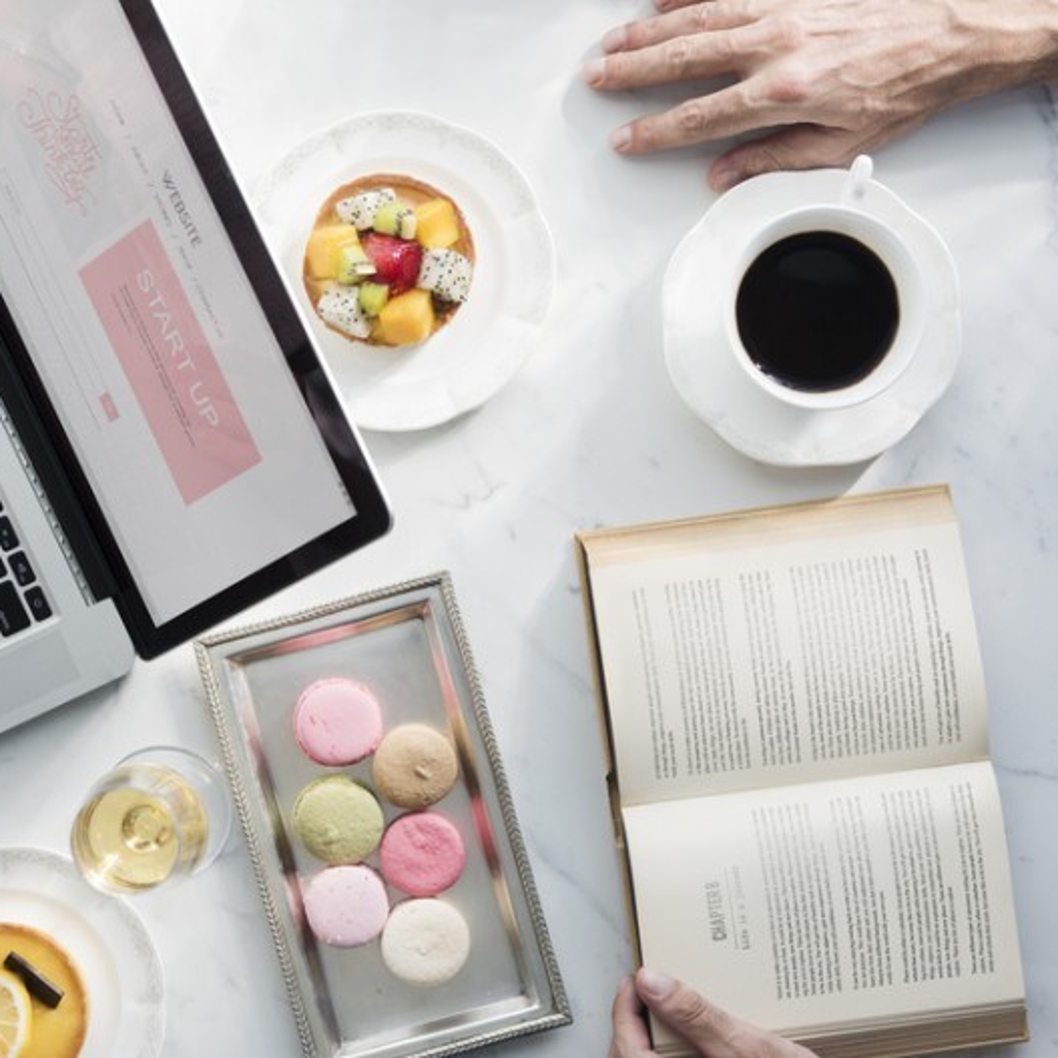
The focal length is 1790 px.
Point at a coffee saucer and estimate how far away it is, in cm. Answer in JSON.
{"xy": [729, 374], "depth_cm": 91.5}
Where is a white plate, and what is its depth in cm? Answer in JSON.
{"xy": [494, 278], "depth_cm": 92.6}
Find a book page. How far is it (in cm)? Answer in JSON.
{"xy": [834, 896], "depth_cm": 90.4}
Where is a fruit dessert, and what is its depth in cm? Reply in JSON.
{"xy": [388, 259], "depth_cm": 90.0}
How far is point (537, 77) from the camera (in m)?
0.952
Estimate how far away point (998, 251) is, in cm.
94.5
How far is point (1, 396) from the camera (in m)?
0.883
